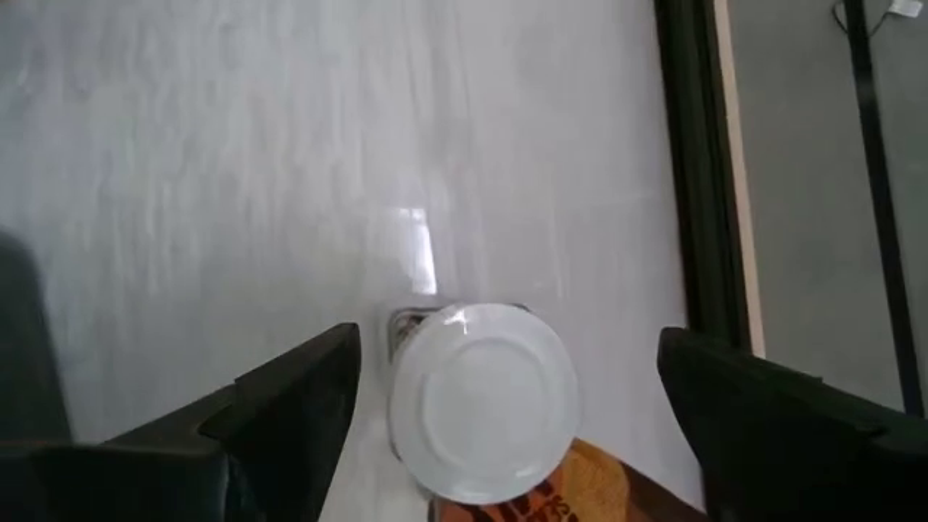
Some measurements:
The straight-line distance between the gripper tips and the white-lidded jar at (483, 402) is 0.6 inches.
